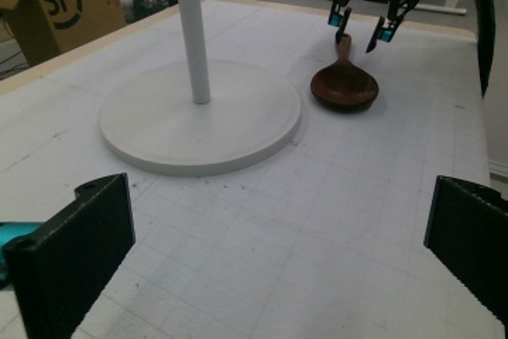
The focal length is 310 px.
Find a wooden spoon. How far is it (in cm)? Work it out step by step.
Position in the image: (345, 88)
Edge pixels: (330, 65), (374, 98)
Span in pixels = √((374 - 330)² + (98 - 65)²) = 55 px
Actual span ≈ 6.1 cm
Depth = focal length · actual span / span in pixels = 310 · 6.1 / 55 = 34.4 cm
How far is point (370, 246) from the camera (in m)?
0.201
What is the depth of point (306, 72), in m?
0.397
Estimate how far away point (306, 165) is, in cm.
26.3
